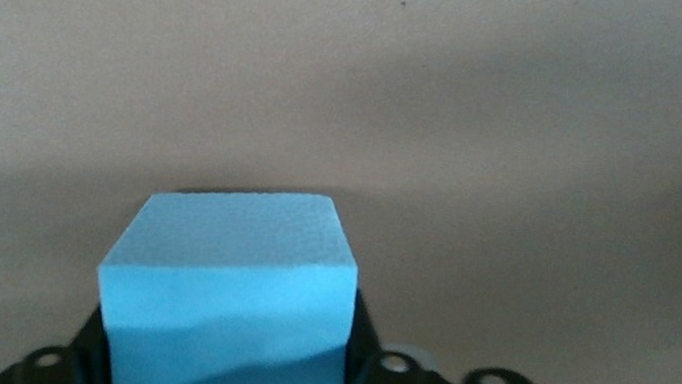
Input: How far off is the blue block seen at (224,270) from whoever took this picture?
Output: ~11.9 cm.
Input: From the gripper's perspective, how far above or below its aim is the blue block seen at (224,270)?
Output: Up by 3.5 cm.
